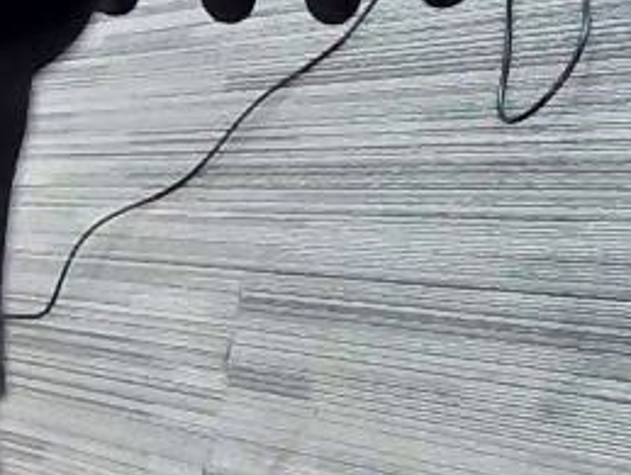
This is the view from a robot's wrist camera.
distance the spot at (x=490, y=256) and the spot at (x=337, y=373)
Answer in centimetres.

17.4 centimetres or so.

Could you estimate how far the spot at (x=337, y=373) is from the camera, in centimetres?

Estimated at 69.9 centimetres.

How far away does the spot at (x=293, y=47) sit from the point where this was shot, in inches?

About 32.0 inches from the camera.

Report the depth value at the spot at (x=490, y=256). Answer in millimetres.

The spot at (x=490, y=256) sits about 651 millimetres away.

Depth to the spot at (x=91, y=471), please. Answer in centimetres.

I'd estimate 81.3 centimetres.

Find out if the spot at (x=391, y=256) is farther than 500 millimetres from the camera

Yep

